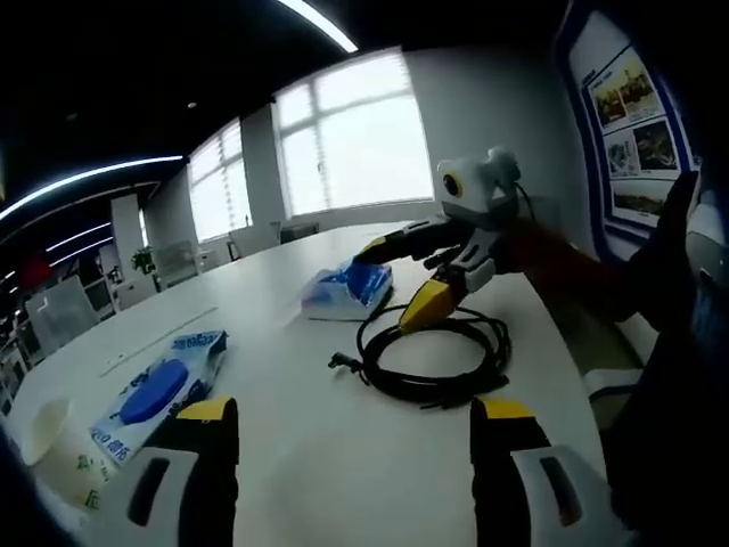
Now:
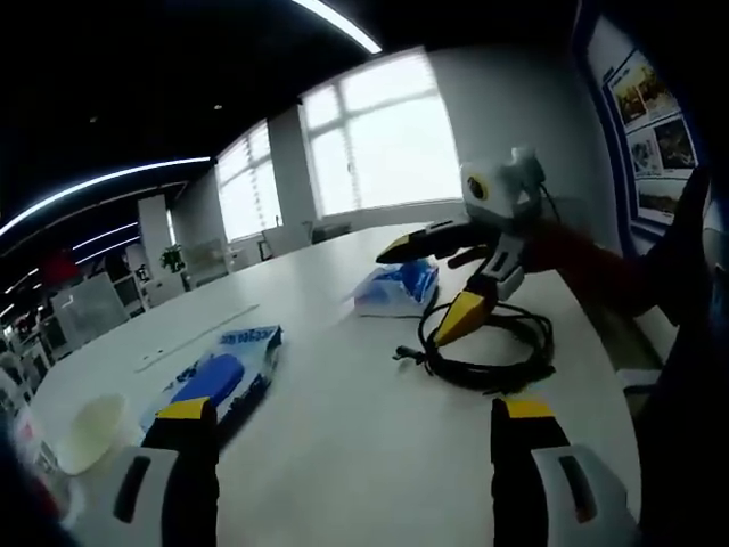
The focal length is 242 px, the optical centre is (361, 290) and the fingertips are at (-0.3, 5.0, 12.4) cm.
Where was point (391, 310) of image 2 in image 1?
[337, 313]
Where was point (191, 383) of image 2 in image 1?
[142, 388]
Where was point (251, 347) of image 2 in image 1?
[197, 351]
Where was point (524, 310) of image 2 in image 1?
[479, 313]
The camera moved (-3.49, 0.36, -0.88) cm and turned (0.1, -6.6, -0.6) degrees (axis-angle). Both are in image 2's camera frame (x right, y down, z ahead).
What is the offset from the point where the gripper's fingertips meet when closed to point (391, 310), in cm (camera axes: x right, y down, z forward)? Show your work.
Match in image 1: (337, 313)
Lens distortion: small
Corrected for the turn = (337, 313) rotated by (-0.1, 6.6, 0.6) degrees = (365, 313)
Disparity in x = 365 - 391 = -26 px
Pixels from centre = 365 - 361 = 4 px
Depth = (focal length * move right - pixels from centre * move ahead) / disparity = (242 * (-3.49) - 4 * (-0.88)) / (-26) = (-844.58 - (-3.52)) / (-26) = -841.06 / (-26) = 32.3 cm
Right of the camera = (x - centre x) * depth / focal length = (391 - 361) * 32.3 / 242 = 4.0 cm
Down from the camera = (y - centre y) * depth / focal length = (310 - 290) * 32.3 / 242 = 2.7 cm
From the fingertips = (right, down, depth) - fingertips = (4.0, 2.7, 32.3) - (-0.3, 5.0, 12.4) = (4.3, -2.3, 19.9) cm
Between the fingers? no
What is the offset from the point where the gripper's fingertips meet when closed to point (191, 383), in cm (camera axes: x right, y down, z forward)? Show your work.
Match in image 1: (142, 388)
Lens distortion: too large to triangulate
Depth by eye ≈ 19.7 cm
Right of the camera ≈ -18.1 cm
Down from the camera ≈ 10.0 cm
From the fingertips = (right, down, depth) - fingertips = (-18.1, 10.0, 19.7) - (-0.3, 5.0, 12.4) = (-17.8, 5.0, 7.3) cm
Between the fingers? no
